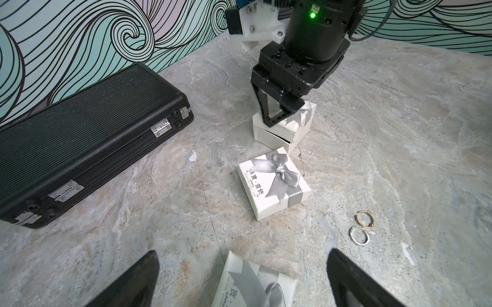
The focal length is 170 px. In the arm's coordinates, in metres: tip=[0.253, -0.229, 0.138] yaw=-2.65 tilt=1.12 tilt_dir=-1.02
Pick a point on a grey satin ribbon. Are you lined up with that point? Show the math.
Grey satin ribbon: pixel (256, 285)
Spot straight below the gripper: (256, 272)
Offset right in the picture ~ -0.001 m
Offset up in the picture ~ -0.010 m
Picture right, in the arm's axes = (cos(yaw), sin(yaw)) = (cos(-2.65), sin(-2.65)) = (-0.882, -0.472)
Picture up, in the arm's axes = (-sin(yaw), cos(yaw)) = (0.472, -0.882)
Move = offset right * picture right + offset up * picture up = -0.001 * (-0.882, -0.472) + (-0.010) * (0.472, -0.882) = (-0.004, 0.009) m
Target = tip + move = (0.253, -0.229) + (-0.004, 0.009) = (0.249, -0.220) m
Distance to move = sqrt((-0.004)**2 + 0.009**2) = 0.010 m
Lined up (within 0.02 m)? 0.010 < 0.02, so yes
